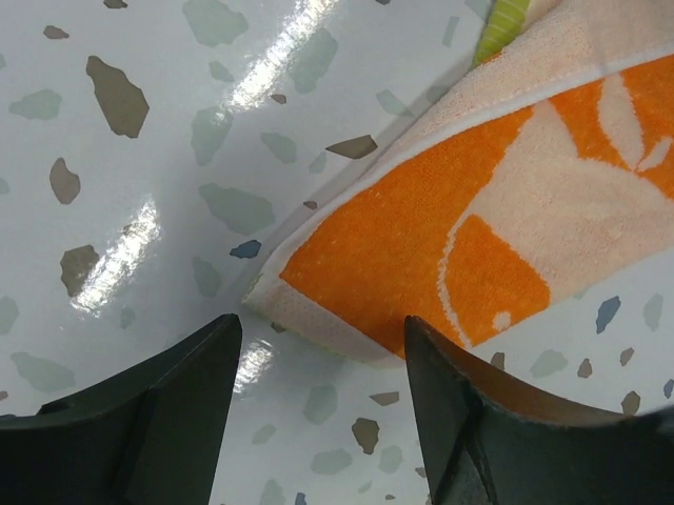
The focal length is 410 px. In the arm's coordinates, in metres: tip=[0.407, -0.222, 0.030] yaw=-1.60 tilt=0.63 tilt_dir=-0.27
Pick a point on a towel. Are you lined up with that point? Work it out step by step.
Towel: pixel (528, 188)
Where the gripper would land if lowered vertically: (318, 317)
Error right in the picture ≈ 0.084 m
Error up in the picture ≈ 0.047 m
Picture right, in the arm's axes = (cos(yaw), sin(yaw)) = (cos(-1.60), sin(-1.60)) = (-0.029, -1.000)
Picture up, in the arm's axes = (-sin(yaw), cos(yaw)) = (1.000, -0.029)
Move = error right × picture right + error up × picture up = 0.084 × (-0.029, -1.000) + 0.047 × (1.000, -0.029) = (0.045, -0.085) m
New position = tip + move = (0.407, -0.222) + (0.045, -0.085) = (0.452, -0.307) m
Distance to move = √(0.045² + (-0.085)²) = 0.096 m
Lined up (within 0.02 m)? 0.096 ≥ 0.02, so no
